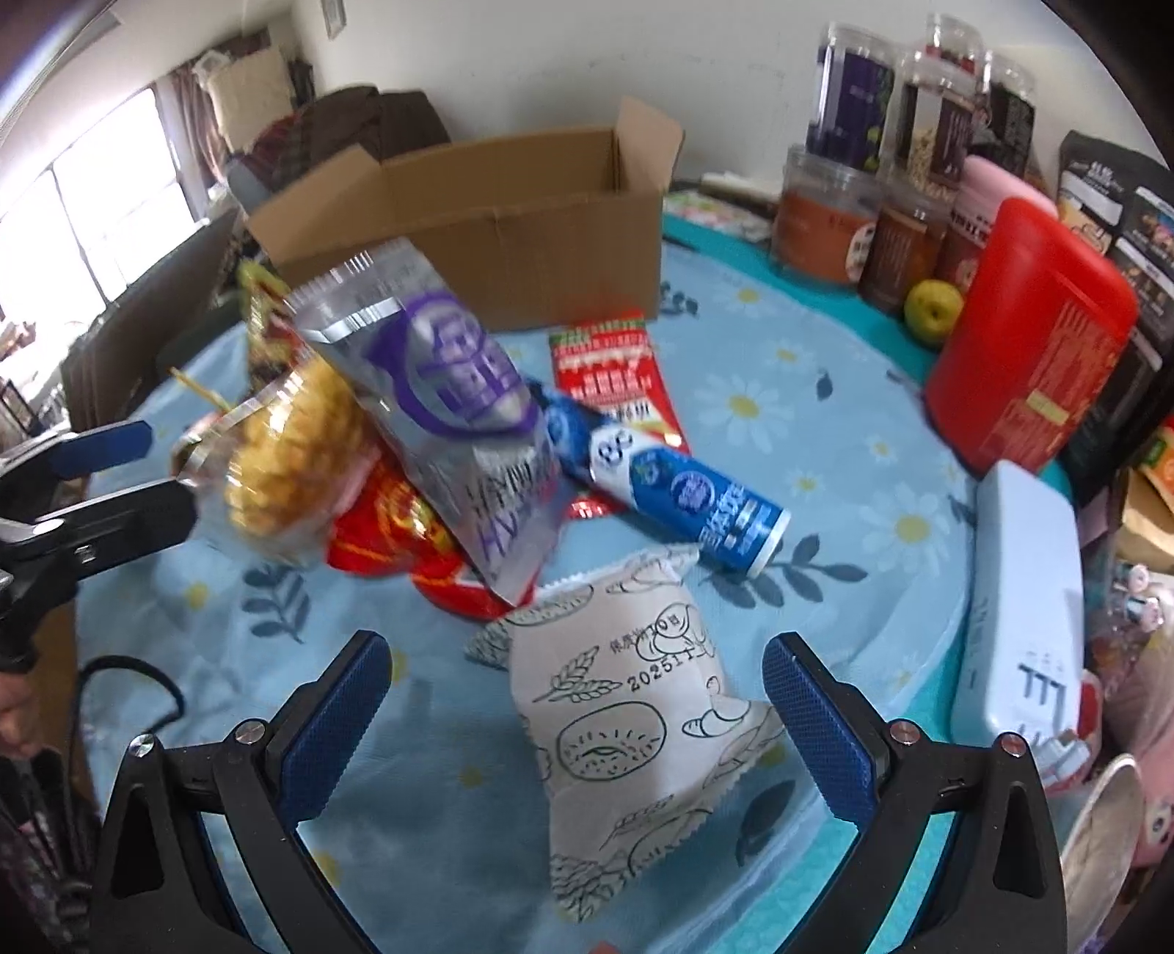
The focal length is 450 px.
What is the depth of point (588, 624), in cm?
12.1
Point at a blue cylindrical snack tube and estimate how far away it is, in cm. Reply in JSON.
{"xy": [735, 525], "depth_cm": 14.8}
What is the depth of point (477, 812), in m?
0.121
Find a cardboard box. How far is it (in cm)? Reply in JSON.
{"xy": [540, 230], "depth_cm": 20.6}
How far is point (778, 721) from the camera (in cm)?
10.2
